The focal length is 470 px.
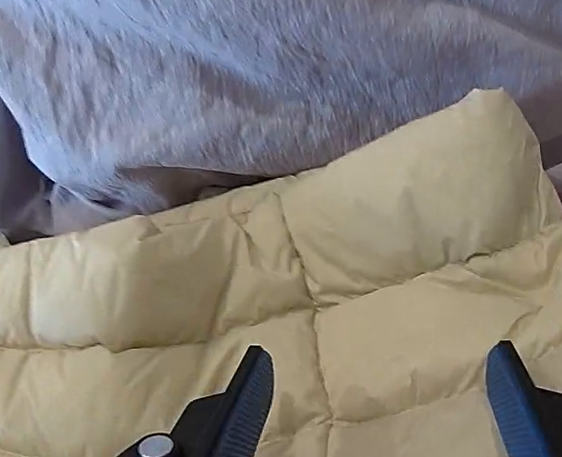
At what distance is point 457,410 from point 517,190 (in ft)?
0.256

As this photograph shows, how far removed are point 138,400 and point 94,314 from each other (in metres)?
0.037

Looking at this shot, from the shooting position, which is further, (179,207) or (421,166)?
(179,207)

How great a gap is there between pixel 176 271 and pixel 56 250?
59mm

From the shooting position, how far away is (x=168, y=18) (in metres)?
0.170

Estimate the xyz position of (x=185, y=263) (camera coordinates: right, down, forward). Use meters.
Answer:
(-0.036, 0.013, 0.173)

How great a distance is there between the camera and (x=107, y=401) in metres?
0.151

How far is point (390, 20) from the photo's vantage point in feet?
0.499

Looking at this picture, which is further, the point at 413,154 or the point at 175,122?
the point at 175,122

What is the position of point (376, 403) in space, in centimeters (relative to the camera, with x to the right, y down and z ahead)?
(3.1, 6.1, 15.2)

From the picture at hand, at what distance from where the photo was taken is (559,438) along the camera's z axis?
7.0 cm

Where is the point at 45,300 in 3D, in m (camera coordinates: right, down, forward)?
(-0.099, 0.029, 0.176)

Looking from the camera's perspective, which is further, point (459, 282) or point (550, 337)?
point (459, 282)

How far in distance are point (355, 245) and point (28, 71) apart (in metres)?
0.183

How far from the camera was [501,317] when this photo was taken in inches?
5.62

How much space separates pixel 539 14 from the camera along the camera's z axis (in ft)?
0.460

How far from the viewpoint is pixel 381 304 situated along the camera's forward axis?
16.8 cm

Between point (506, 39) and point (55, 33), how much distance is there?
0.649 feet

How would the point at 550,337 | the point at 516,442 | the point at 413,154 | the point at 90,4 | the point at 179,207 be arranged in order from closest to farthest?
the point at 516,442 < the point at 550,337 < the point at 413,154 < the point at 90,4 < the point at 179,207

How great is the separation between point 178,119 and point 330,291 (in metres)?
0.099

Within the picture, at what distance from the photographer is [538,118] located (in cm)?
17.1

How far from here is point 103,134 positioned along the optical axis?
0.211 metres

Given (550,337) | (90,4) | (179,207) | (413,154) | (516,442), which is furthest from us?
(179,207)
